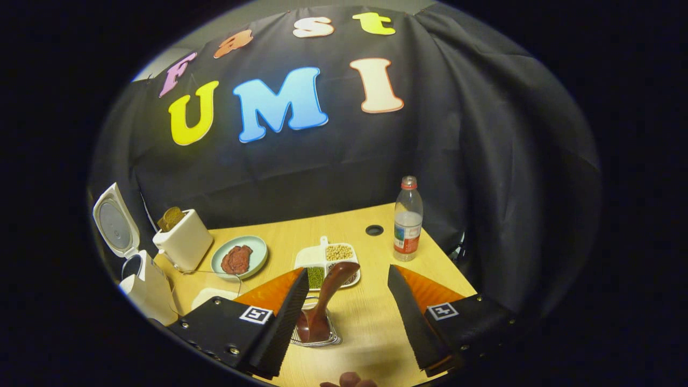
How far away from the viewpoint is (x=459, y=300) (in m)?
0.066

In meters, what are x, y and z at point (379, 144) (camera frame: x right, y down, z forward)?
(0.131, -0.226, 0.637)

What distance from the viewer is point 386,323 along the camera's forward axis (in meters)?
0.228

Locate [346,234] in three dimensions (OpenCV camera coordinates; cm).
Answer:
(0.3, 13.4, 52.0)

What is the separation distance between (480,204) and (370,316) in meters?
0.596

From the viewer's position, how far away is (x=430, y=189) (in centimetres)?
67.6

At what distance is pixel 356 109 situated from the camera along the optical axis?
0.579 meters

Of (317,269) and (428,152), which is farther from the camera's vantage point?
(428,152)

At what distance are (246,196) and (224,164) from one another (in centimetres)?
18.5

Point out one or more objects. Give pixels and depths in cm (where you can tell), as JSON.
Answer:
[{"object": "water bottle", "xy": [407, 220]}, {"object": "cooker", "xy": [148, 290]}, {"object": "dark wooden spoon", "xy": [334, 283]}, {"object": "white toaster", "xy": [183, 244]}, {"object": "wire chopstick holder", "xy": [317, 335]}, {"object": "wooden table", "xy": [370, 322], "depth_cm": 23.9}]

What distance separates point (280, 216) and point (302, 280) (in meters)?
0.626

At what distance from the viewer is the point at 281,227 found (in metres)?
0.611

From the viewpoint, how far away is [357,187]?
693 millimetres

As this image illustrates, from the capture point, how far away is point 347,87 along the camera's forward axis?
0.545m

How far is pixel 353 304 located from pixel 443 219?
0.601 meters

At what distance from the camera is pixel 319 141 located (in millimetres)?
609

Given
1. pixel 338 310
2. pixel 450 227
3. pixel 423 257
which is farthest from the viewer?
pixel 450 227
